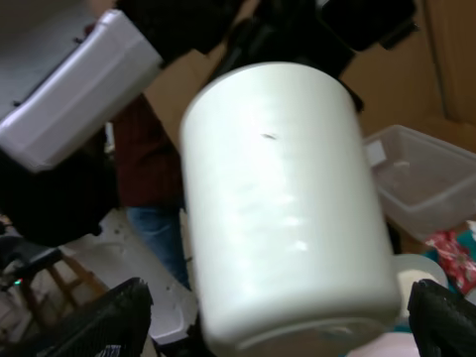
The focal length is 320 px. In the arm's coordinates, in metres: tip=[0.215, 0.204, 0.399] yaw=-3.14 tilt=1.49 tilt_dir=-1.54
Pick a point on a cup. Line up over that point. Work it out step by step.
Cup: at (283, 199)
Spot straight below the gripper: (279, 294)
Error right in the image ≈ 0.012 m
Error up in the image ≈ 0.004 m
Image right, in the arm's axes = (cos(yaw), sin(yaw)) = (cos(-3.14), sin(-3.14)) = (-1.000, -0.002)
Image up, in the arm's axes = (-sin(yaw), cos(yaw)) = (0.002, -1.000)
Move = error right × image right + error up × image up = 0.012 × (-1.000, -0.002) + 0.004 × (0.002, -1.000) = (-0.012, -0.004) m
New position = tip + move = (0.215, 0.204) + (-0.012, -0.004) = (0.203, 0.200) m
Length of the move = √((-0.012)² + (-0.004)²) = 0.013 m
Lined up to begin with (within 0.02 m)? 0.013 < 0.02, so yes
